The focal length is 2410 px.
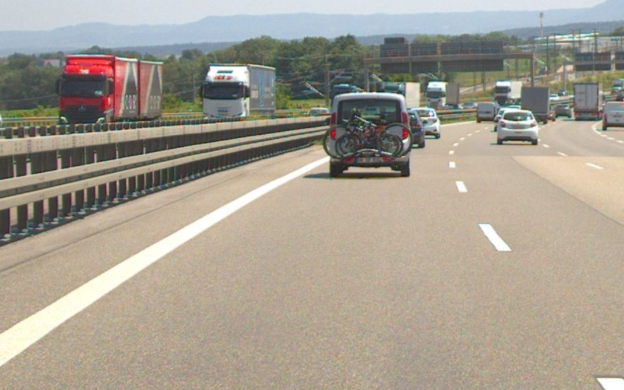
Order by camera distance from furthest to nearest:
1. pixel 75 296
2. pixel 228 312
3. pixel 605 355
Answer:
1. pixel 75 296
2. pixel 228 312
3. pixel 605 355

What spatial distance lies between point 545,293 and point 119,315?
3.85 m

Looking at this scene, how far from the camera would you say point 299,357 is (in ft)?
48.6

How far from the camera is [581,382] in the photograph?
44.7ft

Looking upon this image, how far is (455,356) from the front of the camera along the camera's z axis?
14.9 meters

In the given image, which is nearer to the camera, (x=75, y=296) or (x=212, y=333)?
(x=212, y=333)

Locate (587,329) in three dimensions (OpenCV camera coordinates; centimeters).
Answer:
(191, 93, 1668)

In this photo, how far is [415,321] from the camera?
17.3 metres

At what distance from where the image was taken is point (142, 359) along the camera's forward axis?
14.7 metres

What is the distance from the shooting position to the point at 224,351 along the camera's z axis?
15033 millimetres

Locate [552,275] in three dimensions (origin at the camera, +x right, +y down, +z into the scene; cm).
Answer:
(219, 73, 2193)

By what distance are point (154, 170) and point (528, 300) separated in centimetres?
1923

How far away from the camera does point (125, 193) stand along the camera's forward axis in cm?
3737

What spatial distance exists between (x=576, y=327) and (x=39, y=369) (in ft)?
14.2

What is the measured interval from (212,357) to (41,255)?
985cm

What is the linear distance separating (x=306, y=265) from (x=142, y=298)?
4017mm

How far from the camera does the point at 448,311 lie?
1798cm

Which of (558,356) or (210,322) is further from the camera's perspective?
(210,322)

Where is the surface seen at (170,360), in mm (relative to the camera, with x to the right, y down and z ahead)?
(-855, 993, 14668)

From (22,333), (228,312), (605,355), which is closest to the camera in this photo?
(605,355)

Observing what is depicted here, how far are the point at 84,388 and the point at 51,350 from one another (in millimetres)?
2057

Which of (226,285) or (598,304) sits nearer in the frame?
(598,304)

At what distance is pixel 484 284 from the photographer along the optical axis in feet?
68.8
